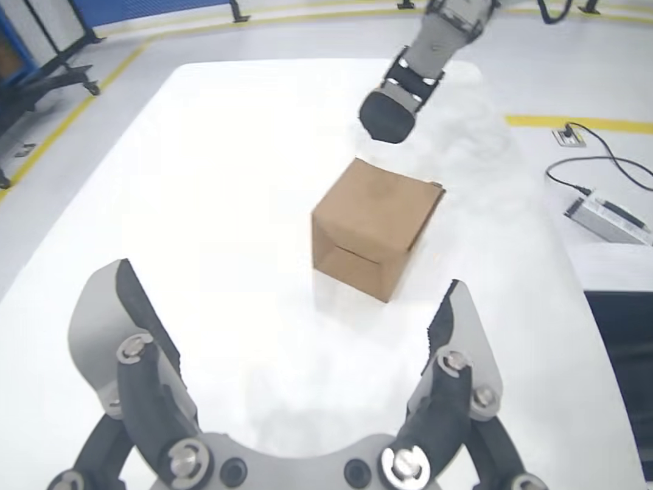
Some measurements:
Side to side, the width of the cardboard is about 0.081m.
